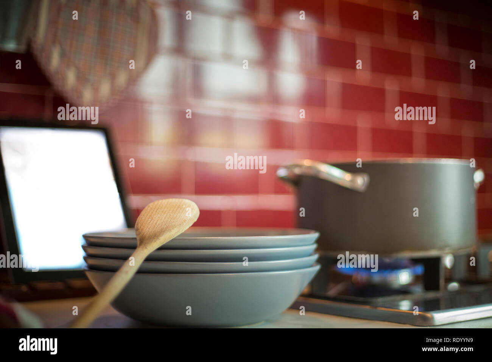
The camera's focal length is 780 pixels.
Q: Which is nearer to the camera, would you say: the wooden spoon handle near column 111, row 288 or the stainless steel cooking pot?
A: The wooden spoon handle.
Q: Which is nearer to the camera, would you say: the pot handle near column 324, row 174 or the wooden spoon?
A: The wooden spoon.
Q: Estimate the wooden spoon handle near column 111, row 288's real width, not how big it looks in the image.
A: 1.5 cm.
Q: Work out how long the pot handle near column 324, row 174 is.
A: 12.3 cm.
